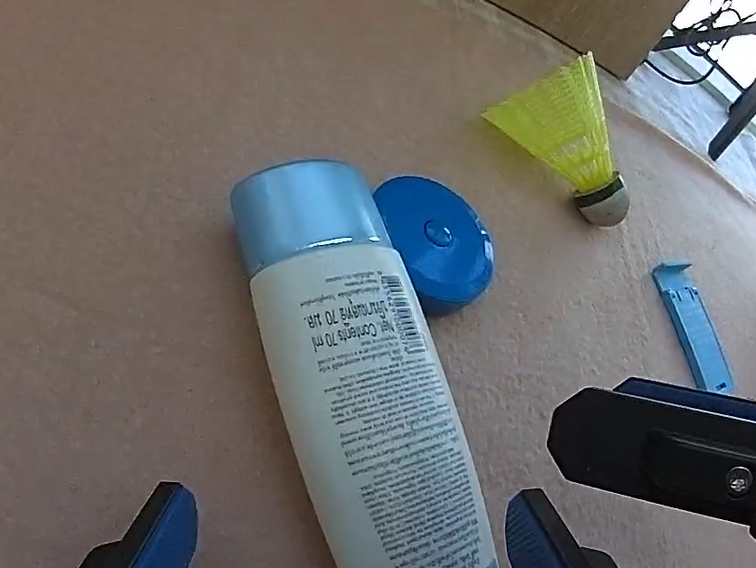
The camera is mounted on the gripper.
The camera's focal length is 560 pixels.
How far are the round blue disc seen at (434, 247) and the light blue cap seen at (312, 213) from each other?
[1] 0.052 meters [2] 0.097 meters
1

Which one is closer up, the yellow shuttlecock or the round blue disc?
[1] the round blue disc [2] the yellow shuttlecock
1

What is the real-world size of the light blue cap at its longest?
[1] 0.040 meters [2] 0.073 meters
1

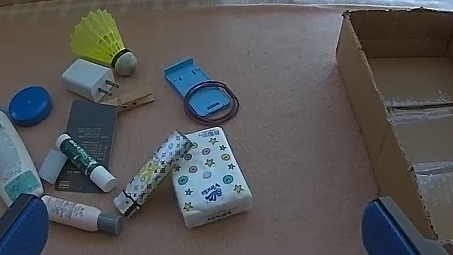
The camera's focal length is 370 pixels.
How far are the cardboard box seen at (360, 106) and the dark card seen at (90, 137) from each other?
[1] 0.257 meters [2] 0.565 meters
1

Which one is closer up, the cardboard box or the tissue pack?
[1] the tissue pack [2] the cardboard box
1

